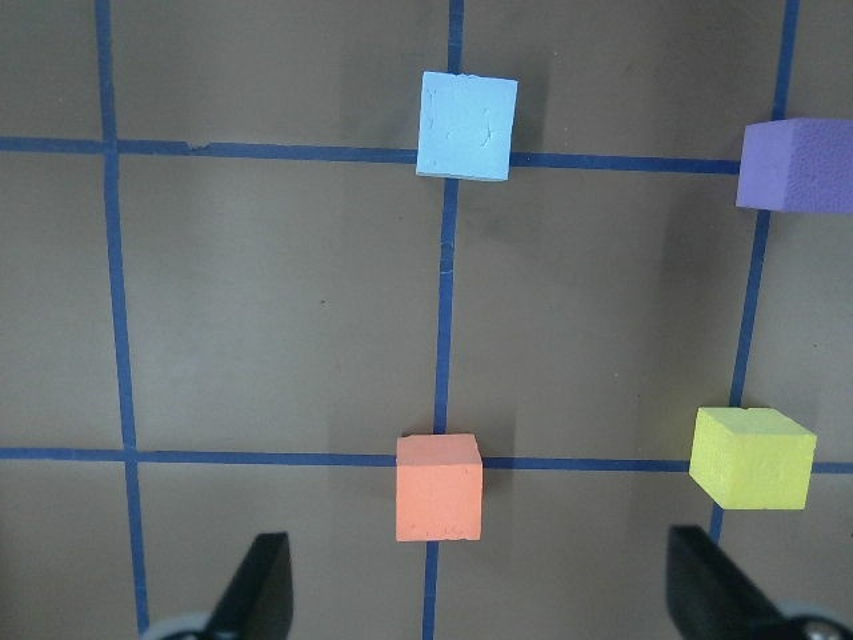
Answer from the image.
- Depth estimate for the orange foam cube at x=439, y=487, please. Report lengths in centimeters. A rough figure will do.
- roughly 44 centimeters
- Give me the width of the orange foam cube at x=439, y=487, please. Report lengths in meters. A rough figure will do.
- roughly 0.06 meters
